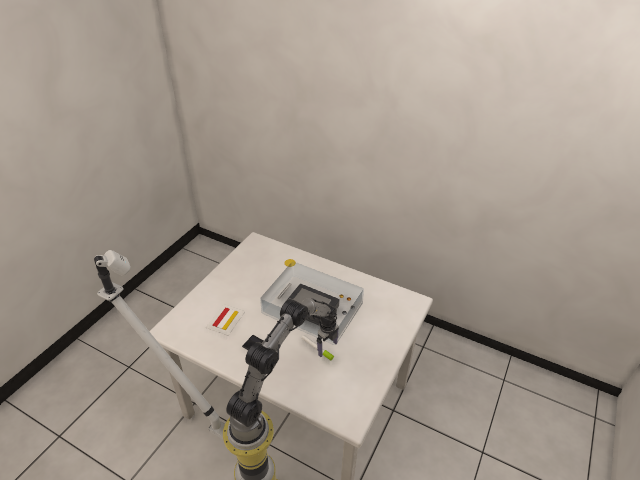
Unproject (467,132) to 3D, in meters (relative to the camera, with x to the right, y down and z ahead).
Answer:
(0.713, -0.520, 2.362)

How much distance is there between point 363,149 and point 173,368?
1594 millimetres

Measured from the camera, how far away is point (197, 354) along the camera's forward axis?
2.14m

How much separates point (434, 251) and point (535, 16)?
1.35 metres

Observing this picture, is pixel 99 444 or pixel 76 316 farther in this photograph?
pixel 76 316

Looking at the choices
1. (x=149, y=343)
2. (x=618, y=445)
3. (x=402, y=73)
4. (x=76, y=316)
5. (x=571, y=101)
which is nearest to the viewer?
(x=149, y=343)

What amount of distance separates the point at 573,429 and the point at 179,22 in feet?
10.41

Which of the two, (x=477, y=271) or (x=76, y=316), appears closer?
(x=477, y=271)

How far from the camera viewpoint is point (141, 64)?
112.85 inches

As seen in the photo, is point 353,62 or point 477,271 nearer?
point 353,62

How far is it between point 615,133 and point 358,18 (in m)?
1.24

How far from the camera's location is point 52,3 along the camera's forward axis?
7.518 ft

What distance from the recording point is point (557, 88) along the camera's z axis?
206.0 centimetres

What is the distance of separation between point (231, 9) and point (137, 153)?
106.1 centimetres

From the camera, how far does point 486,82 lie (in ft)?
7.17

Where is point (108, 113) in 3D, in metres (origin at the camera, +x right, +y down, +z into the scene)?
(-1.198, -0.717, 2.769)

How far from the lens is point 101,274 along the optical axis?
1.53 metres

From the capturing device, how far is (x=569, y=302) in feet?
8.62

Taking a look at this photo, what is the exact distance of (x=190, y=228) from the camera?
149.18 inches

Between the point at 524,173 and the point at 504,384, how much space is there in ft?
4.21

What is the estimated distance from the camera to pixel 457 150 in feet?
8.01

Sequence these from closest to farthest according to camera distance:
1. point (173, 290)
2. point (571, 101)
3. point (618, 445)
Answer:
point (571, 101) → point (618, 445) → point (173, 290)

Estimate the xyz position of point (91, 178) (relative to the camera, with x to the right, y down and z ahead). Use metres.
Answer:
(-1.313, -0.353, 2.807)
